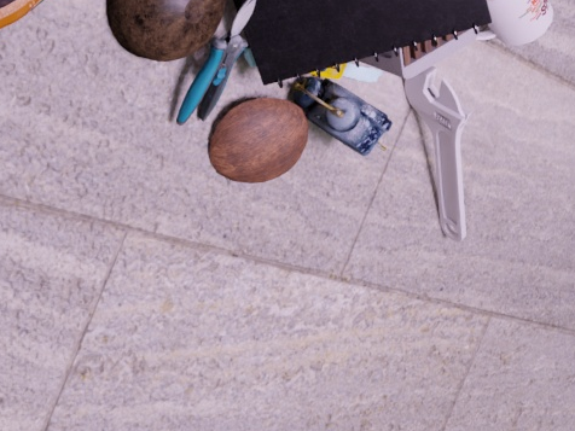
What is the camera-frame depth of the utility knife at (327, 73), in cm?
119.6
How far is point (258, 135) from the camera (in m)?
1.138
